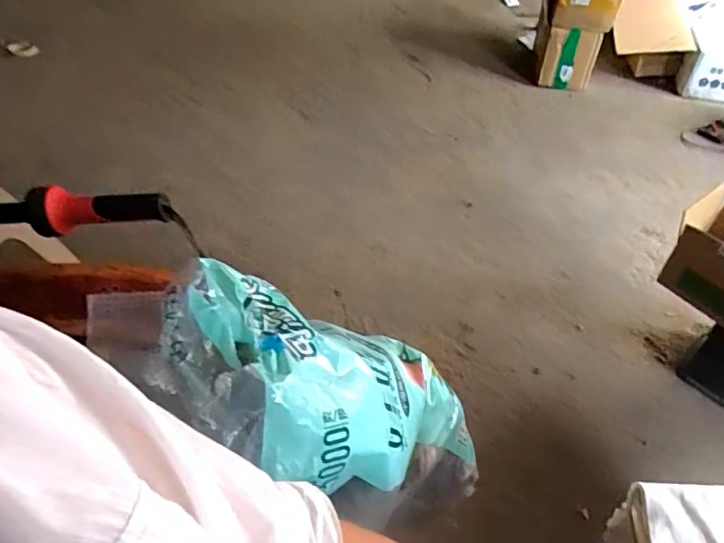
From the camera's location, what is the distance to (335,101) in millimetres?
1818

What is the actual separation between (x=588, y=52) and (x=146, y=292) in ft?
5.190

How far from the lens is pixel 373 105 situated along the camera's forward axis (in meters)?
1.805

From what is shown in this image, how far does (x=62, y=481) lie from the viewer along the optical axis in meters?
0.207

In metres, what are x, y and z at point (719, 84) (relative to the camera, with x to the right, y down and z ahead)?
(1.148, -0.599, 1.582)

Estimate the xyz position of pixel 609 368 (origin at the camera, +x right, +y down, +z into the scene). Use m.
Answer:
(0.541, 0.212, 1.053)

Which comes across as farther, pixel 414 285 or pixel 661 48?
pixel 661 48

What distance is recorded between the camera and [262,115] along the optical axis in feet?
5.944

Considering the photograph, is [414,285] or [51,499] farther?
[414,285]

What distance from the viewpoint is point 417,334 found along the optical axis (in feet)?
3.866

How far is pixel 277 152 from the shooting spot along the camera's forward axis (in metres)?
1.621

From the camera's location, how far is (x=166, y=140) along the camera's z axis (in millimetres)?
1961

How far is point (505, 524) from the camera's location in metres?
0.912

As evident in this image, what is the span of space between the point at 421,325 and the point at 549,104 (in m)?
0.917

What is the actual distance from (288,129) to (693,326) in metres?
1.332

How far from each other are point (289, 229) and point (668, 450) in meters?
1.091

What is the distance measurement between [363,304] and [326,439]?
29.79 inches

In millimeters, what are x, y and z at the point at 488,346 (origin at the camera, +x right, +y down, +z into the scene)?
(291, 171, 1138)

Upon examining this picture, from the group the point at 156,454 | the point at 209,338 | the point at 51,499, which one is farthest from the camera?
the point at 209,338

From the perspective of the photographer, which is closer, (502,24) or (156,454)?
(156,454)

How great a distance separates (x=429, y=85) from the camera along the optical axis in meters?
1.904

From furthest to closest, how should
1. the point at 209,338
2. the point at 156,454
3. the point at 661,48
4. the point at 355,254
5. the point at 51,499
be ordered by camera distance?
the point at 661,48
the point at 355,254
the point at 209,338
the point at 156,454
the point at 51,499

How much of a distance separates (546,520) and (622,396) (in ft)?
1.024
